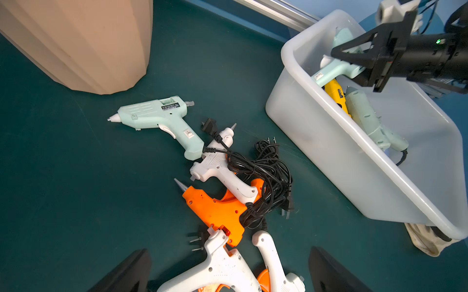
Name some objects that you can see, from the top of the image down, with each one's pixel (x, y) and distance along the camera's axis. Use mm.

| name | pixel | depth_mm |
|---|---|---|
| white plastic bin | [301, 43] | 258 |
| beige container | [99, 47] | 173 |
| yellow tool | [333, 88] | 360 |
| white glue gun | [215, 164] | 242 |
| orange glue gun | [224, 214] | 227 |
| white glue gun | [221, 265] | 195 |

